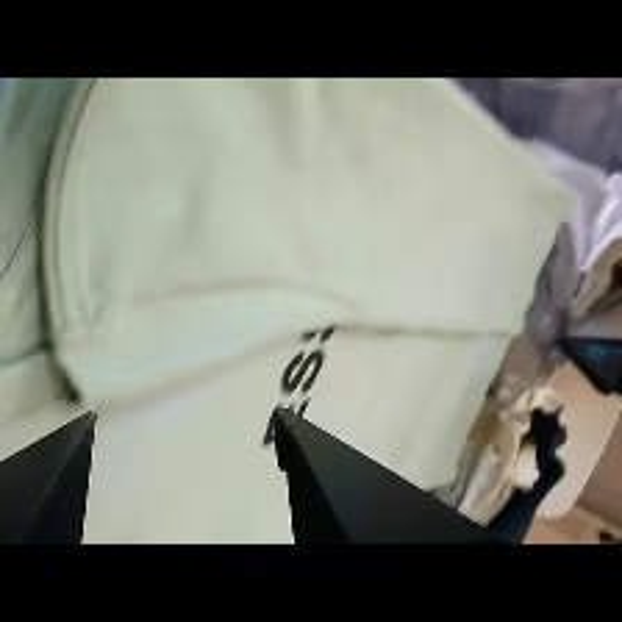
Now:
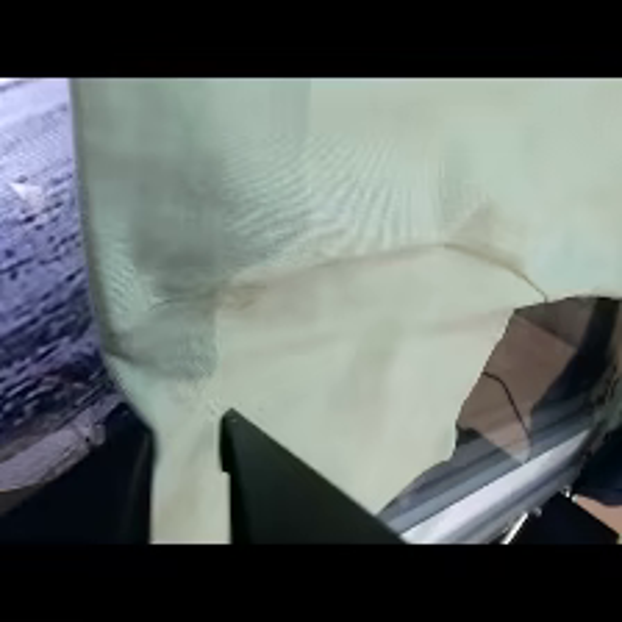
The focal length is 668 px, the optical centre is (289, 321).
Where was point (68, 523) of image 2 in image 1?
on the gripper
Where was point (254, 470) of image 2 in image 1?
on the gripper
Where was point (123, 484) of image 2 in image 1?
on the gripper
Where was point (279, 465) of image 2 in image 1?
on the gripper
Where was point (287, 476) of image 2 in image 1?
on the gripper
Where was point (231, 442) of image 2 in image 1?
on the gripper
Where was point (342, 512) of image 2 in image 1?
on the gripper
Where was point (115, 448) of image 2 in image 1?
on the gripper
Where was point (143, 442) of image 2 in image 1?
on the gripper
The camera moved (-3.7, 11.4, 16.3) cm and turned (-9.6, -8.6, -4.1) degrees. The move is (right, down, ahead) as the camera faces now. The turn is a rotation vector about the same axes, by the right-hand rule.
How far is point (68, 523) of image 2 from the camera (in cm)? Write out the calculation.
Same point in image 1: it moves with the camera, so can't triangulate
Estimated depth: about 10.3 cm
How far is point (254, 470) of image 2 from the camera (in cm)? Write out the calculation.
Same point in image 1: it moves with the camera, so can't triangulate
Estimated depth: about 12.5 cm
